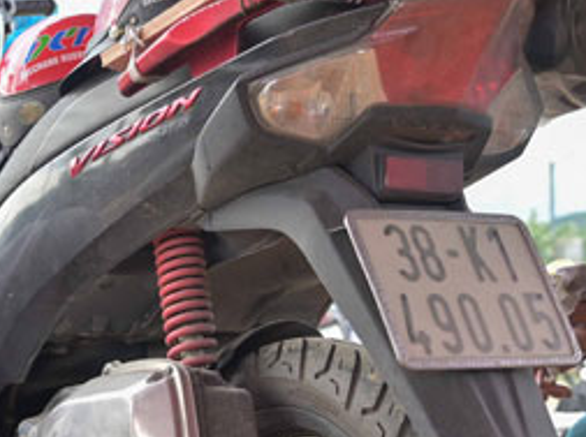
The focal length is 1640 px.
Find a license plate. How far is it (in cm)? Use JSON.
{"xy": [462, 290], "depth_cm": 131.7}
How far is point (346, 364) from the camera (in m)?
1.386
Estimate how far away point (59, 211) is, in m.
1.571
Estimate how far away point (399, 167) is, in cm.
135.3
